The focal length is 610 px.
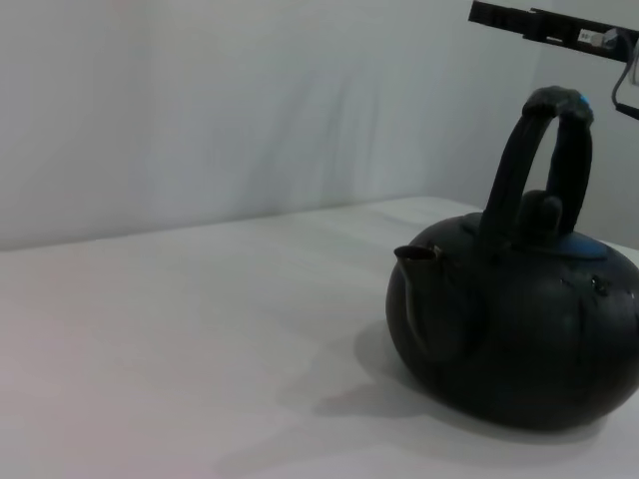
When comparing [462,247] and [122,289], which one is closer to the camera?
[462,247]

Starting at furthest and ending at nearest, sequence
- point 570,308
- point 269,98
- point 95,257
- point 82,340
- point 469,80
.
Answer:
point 469,80 > point 269,98 > point 95,257 > point 82,340 > point 570,308

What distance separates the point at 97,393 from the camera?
0.955 ft

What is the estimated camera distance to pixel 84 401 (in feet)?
0.93

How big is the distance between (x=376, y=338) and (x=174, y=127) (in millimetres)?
246

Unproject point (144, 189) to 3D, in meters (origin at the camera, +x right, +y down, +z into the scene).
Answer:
(-0.138, -0.044, 0.501)

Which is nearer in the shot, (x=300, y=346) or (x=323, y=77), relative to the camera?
(x=300, y=346)

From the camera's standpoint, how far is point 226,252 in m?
0.51

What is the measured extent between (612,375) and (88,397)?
0.794 feet

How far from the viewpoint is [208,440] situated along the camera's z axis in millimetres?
268

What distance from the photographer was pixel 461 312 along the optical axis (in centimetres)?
28.5

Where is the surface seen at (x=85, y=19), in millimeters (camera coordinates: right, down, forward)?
(-152, -150, 412)

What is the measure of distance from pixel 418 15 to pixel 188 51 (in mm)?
312

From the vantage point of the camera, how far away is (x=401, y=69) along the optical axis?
696mm

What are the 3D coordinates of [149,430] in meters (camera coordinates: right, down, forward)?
(-0.072, 0.083, 0.269)

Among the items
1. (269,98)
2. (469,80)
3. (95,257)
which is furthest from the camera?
(469,80)

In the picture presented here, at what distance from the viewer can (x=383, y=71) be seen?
674 millimetres

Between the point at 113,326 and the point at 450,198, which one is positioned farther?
the point at 450,198

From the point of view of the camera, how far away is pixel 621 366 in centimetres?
28.0

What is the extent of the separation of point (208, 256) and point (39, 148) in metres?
0.15

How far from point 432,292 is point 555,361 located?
61mm

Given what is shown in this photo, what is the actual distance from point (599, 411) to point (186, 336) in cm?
22.3

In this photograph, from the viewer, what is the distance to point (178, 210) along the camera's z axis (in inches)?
21.11
